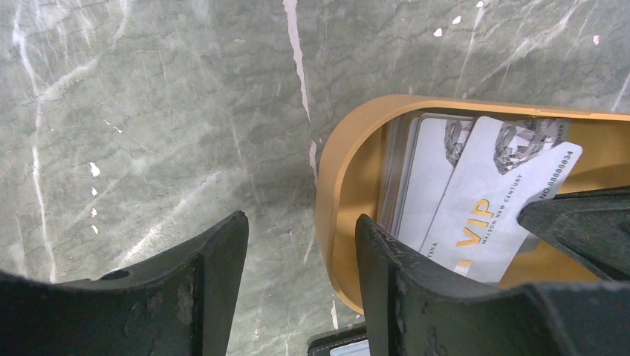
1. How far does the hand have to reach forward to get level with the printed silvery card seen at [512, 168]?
Around 1.5 cm
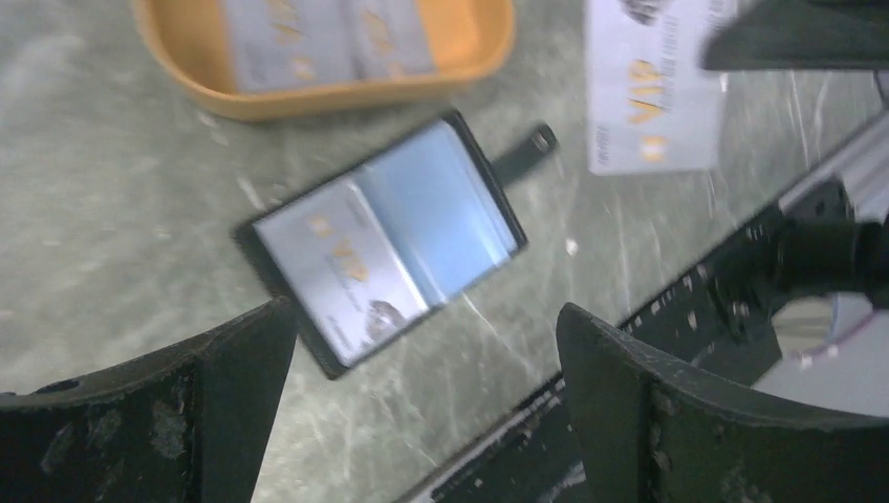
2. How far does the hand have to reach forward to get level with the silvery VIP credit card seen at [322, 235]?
Around 8.9 cm
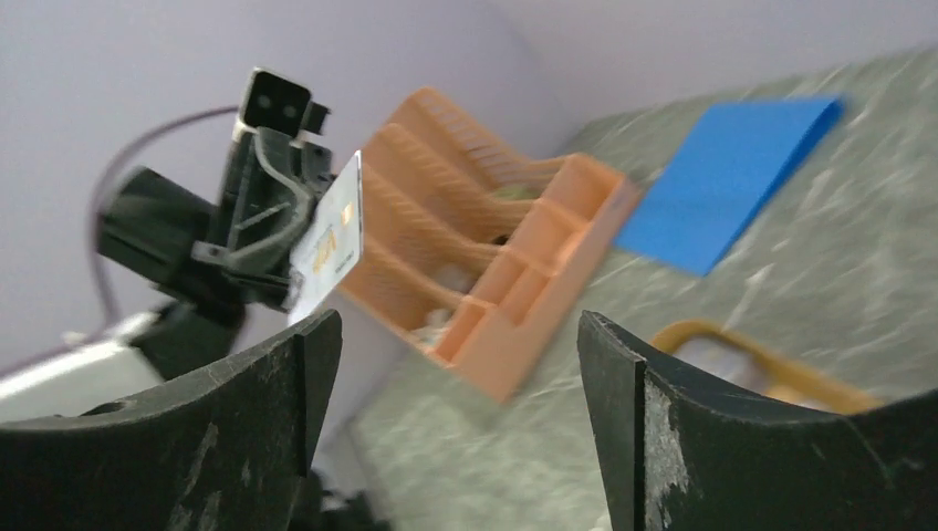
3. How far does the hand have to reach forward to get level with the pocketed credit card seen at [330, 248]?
Around 5.9 cm
